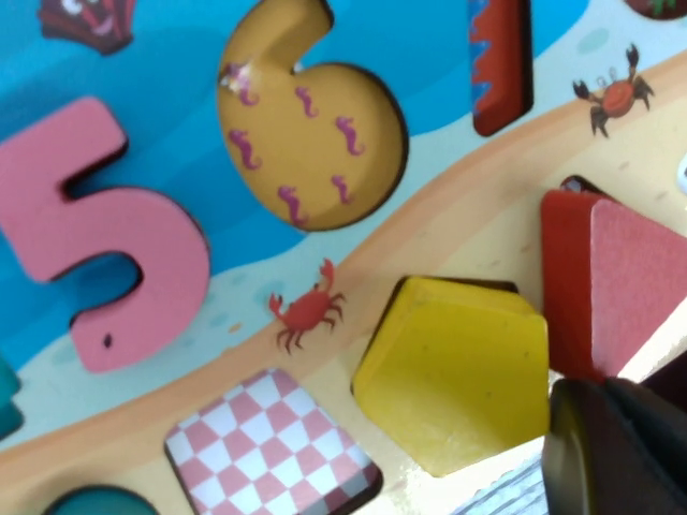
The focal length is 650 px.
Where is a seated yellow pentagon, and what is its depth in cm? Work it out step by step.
Pixel: (456, 370)
Opposite edges: (353, 376), (547, 376)
Apparent size = 547 - 353 = 194 px
Real size ~ 3.3 cm
Depth = focal length * real size / apparent size = 650 * 3.3 / 194 = 11.1 cm
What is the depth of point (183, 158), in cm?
10.5
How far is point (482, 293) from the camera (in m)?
0.12
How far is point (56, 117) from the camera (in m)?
0.09
